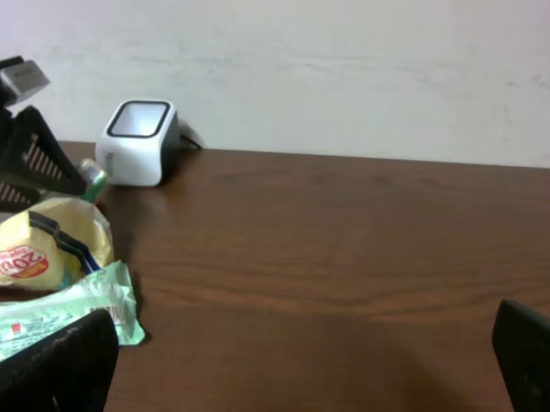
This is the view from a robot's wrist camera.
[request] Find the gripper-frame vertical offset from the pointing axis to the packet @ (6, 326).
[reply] Shift 4.4 in down.
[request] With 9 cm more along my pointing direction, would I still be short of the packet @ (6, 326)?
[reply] Yes.
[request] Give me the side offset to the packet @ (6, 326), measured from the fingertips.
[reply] 8.0 in to the left or so.
